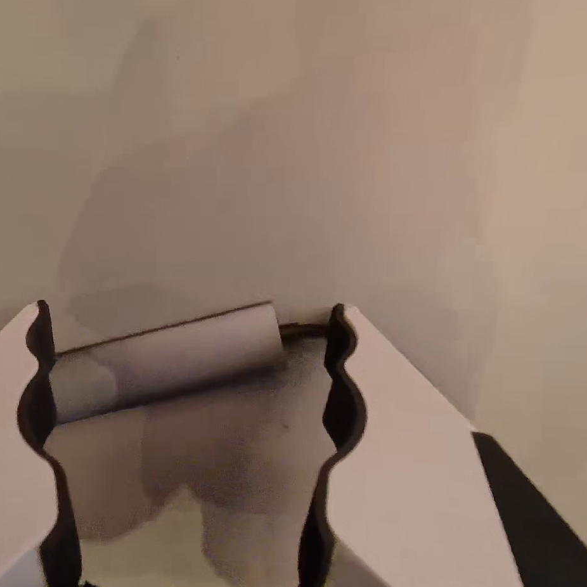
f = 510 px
1. the camera and the spot at pixel 226,387 less than 6.7 cm apart?
No
2. Depth of the spot at pixel 275,202 from the viewer?
15.9 cm
3. Estimate the real-world distance between the hub at pixel 174,358 and the spot at pixel 275,202.
5.5 cm
4. Find the distance between the spot at pixel 373,22 and the spot at pixel 87,304.
11.6 cm
5. What's the distance from my viewpoint to the spot at pixel 87,304?
14.9 cm
